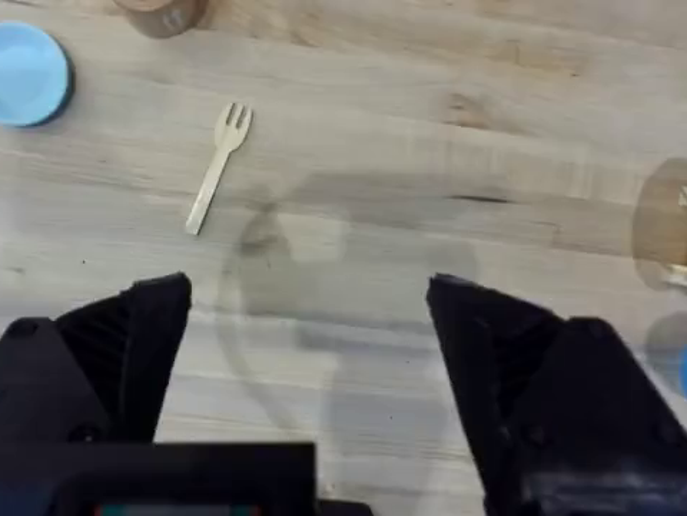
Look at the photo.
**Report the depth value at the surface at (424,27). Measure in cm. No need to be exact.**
43 centimetres

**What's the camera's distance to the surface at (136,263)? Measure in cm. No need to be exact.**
42 centimetres

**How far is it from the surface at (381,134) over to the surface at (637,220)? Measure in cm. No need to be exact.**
24 centimetres

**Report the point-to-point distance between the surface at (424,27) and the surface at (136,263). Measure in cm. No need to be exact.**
31 centimetres

